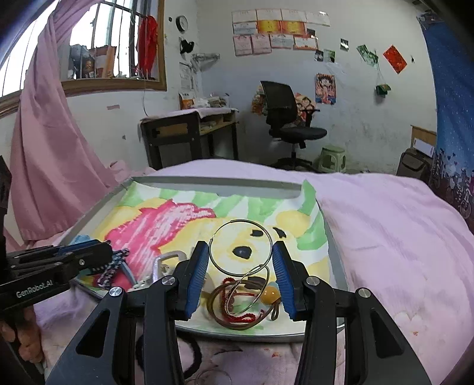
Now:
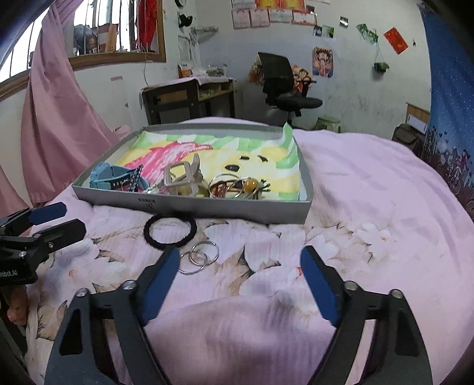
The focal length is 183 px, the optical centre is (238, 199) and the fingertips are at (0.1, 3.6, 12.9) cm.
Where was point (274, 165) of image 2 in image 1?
[294, 243]
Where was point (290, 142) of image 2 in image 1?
[313, 207]
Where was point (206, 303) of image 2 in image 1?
out of view
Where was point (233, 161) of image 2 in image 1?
[243, 240]
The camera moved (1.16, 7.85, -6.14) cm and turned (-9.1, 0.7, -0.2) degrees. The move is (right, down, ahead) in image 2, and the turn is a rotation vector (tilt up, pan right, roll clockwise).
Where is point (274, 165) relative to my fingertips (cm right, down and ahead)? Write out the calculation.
In image 1: (294, 243)
Lens distortion: too large to triangulate
Depth ≈ 29.3 cm
Right of the camera ≈ 5.9 cm
Down from the camera ≈ -5.7 cm
From the fingertips = (right, down, depth) - fingertips = (5.9, -5.7, 29.3) - (0.1, 3.6, 12.9) = (5.8, -9.3, 16.4) cm
Between the fingers? no
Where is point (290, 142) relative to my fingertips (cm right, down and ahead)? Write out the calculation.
In image 1: (313, 207)
Lens distortion: too large to triangulate
Depth ≈ 31.5 cm
Right of the camera ≈ 9.7 cm
Down from the camera ≈ -10.6 cm
From the fingertips = (right, down, depth) - fingertips = (9.7, -10.6, 31.5) - (0.1, 3.6, 12.9) = (9.6, -14.2, 18.6) cm
Between the fingers? no
